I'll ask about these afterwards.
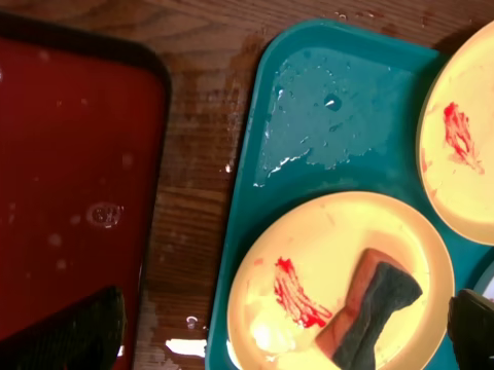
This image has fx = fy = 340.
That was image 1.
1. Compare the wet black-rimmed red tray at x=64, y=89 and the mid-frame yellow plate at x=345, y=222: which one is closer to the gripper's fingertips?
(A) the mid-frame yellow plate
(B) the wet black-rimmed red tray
(A) the mid-frame yellow plate
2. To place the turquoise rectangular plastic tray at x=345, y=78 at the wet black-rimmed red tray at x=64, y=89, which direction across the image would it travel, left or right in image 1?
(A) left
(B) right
(A) left
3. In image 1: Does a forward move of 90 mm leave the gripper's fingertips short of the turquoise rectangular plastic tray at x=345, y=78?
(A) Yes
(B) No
(A) Yes
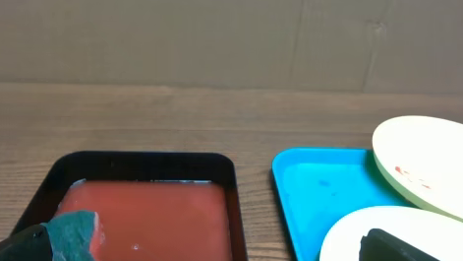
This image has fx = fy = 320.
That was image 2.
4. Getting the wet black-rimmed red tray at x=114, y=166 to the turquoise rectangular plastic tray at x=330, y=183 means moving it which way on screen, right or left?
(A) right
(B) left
(A) right
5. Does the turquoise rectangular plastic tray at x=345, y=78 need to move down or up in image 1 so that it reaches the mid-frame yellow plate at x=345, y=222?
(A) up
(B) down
(B) down
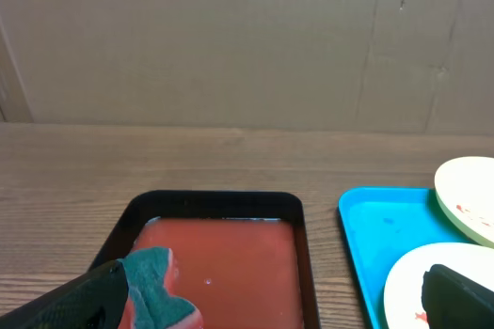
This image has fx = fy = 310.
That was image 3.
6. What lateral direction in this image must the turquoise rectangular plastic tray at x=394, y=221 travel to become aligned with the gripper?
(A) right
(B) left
(B) left
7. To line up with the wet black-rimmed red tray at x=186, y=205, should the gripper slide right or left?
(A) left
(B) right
(A) left
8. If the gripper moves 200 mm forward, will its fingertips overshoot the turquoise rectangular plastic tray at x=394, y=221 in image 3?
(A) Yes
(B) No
(B) No
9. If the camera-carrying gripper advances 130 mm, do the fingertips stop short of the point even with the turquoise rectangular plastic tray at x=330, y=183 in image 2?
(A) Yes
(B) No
(A) Yes
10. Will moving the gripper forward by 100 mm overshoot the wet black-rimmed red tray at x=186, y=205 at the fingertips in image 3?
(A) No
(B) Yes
(A) No
